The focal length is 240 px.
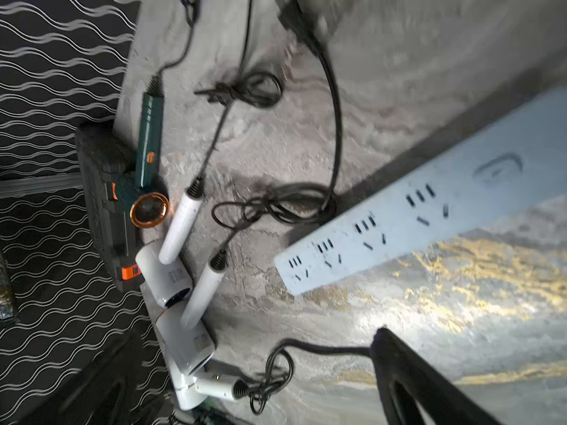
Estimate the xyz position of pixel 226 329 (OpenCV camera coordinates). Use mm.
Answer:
(-103, 193, 418)

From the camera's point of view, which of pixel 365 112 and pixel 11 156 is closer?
pixel 365 112

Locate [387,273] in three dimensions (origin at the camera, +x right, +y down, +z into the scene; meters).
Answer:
(0.089, 0.049, 0.218)

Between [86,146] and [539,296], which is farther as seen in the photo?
[86,146]

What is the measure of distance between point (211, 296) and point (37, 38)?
0.557 meters

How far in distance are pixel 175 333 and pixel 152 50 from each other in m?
0.480

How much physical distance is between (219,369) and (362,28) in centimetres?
54.0

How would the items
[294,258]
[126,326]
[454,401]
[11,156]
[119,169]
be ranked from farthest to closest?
[126,326] → [11,156] → [119,169] → [294,258] → [454,401]

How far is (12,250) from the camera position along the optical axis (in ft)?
2.080

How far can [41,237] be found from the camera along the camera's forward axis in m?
0.685

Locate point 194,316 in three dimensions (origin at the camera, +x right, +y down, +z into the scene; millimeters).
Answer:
(-163, 174, 417)

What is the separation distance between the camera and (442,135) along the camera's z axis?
0.571 feet

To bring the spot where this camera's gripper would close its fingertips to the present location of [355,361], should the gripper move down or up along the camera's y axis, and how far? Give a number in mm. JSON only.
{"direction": "down", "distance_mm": 95}

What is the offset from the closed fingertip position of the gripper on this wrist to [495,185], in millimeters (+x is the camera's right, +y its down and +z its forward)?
(123, -63, 46)

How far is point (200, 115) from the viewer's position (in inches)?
13.48

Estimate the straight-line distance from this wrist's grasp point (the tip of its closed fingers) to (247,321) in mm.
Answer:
299

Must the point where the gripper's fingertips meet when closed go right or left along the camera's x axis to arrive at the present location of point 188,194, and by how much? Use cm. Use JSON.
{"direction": "left", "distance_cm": 14.1}

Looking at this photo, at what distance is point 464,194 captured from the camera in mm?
150

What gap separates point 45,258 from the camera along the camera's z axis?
0.674m

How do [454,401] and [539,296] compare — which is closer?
[454,401]

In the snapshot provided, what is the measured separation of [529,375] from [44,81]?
2.707 ft

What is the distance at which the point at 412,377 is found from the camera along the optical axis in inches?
3.22

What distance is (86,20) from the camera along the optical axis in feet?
1.358

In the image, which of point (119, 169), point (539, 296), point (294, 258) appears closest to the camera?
point (539, 296)

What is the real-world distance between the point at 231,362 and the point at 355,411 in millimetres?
239

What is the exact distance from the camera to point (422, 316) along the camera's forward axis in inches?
8.16

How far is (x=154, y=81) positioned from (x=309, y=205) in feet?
1.126
